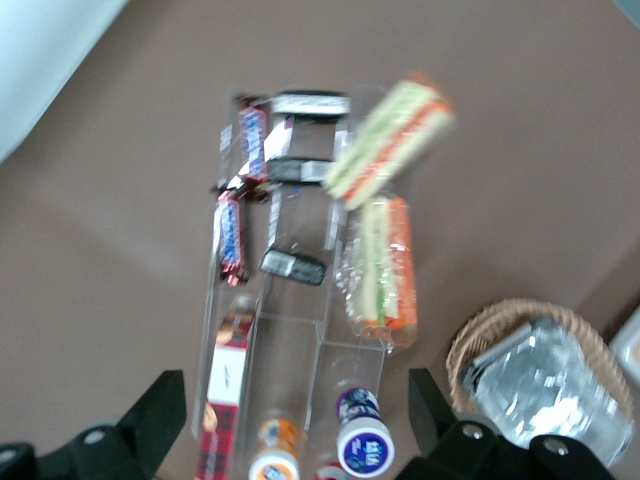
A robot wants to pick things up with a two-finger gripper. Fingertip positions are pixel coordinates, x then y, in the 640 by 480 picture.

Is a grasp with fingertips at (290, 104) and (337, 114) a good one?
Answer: No

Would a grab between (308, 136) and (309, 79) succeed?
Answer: Yes

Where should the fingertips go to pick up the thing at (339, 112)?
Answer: [[310, 131], [313, 85]]

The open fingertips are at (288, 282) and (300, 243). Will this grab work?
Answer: Yes

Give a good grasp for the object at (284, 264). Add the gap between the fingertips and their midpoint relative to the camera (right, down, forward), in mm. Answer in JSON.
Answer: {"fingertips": [[289, 282], [300, 243]], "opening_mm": 51, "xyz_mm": [-37, 28, 476]}

